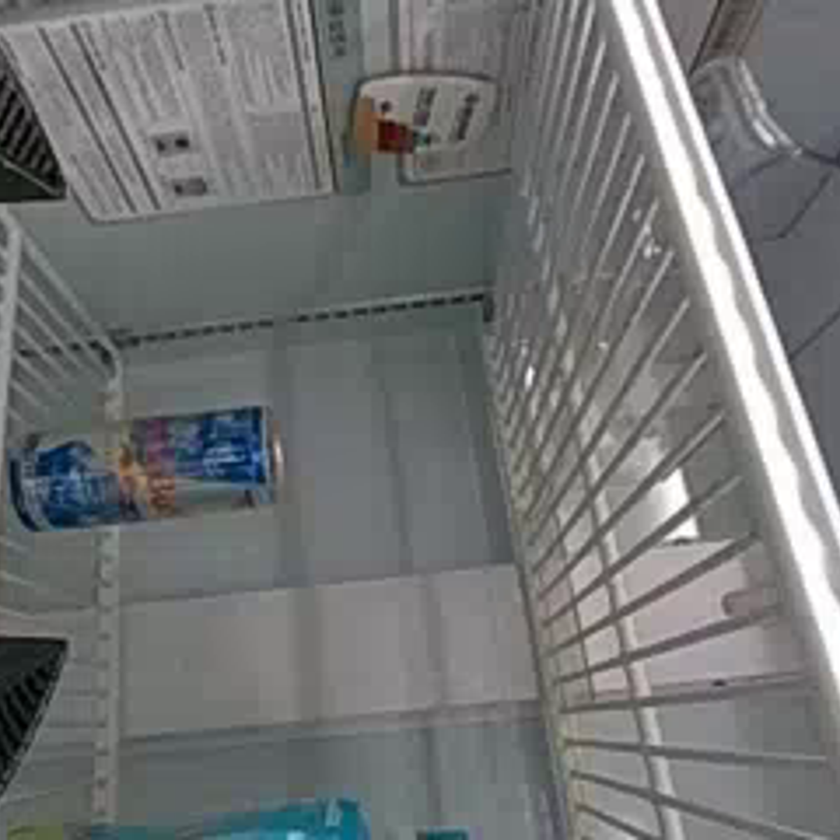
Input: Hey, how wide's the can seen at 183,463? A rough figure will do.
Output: I'd put it at 5 cm.
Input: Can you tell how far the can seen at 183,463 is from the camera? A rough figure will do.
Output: Looks like 37 cm.
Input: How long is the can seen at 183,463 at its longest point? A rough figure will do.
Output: I make the can seen at 183,463 about 13 cm.
